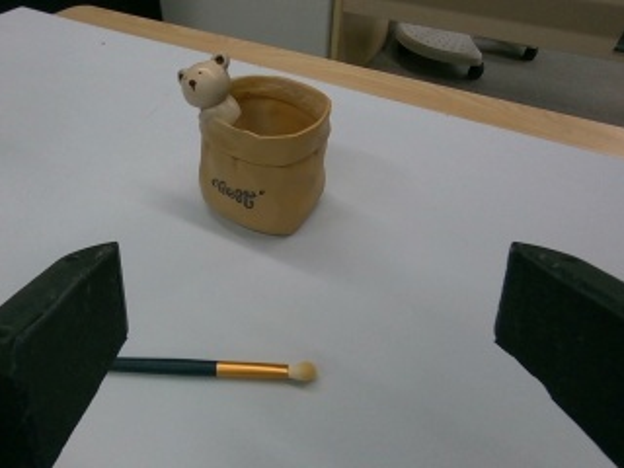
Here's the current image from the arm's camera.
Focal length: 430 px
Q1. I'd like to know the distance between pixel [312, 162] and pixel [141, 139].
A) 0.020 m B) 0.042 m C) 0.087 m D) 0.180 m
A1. D

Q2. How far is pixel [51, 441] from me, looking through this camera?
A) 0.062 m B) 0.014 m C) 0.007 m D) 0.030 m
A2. A

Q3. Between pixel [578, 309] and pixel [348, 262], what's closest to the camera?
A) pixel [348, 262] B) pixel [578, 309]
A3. B

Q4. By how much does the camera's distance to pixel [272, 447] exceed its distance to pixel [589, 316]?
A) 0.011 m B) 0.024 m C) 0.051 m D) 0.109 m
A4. D

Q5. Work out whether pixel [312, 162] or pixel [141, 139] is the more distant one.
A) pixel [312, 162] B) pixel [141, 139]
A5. B

